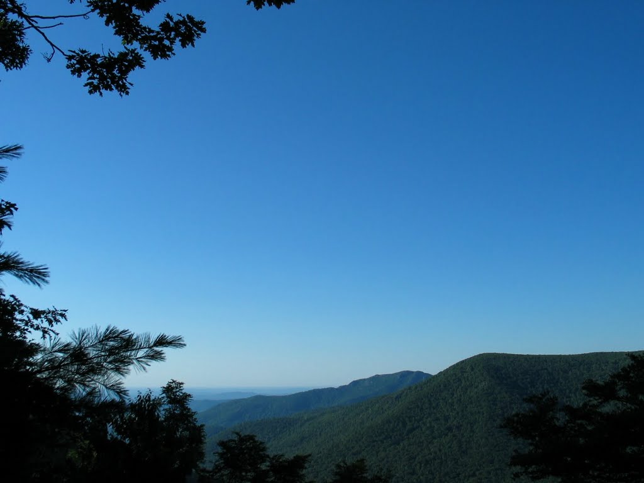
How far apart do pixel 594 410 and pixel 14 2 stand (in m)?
24.9

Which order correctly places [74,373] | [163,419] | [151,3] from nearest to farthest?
[74,373] → [151,3] → [163,419]

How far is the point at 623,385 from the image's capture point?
19.2 metres

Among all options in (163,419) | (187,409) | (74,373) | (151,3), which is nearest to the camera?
(74,373)

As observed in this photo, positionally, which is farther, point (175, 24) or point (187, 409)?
point (187, 409)

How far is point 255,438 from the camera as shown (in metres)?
23.9

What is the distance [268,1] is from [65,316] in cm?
347

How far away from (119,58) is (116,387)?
125 inches

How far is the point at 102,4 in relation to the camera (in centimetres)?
399

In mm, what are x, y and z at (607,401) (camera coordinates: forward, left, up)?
(19312, -13020, -7307)

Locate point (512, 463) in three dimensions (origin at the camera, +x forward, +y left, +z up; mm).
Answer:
(19141, -8608, -10030)

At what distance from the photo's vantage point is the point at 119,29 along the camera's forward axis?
13.7 ft

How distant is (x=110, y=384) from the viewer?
2760mm

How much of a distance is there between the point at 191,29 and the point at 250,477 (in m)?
23.6

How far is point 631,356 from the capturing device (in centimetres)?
2034

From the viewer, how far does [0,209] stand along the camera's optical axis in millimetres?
2791

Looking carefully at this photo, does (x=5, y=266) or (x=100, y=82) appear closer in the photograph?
(x=5, y=266)

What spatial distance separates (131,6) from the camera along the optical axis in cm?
406

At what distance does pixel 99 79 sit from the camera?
13.6ft

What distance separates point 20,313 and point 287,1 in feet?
11.8

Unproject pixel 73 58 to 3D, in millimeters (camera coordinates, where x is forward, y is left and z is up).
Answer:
(4094, 2407, 1768)

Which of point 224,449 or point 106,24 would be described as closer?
point 106,24

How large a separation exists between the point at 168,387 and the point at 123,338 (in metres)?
14.6
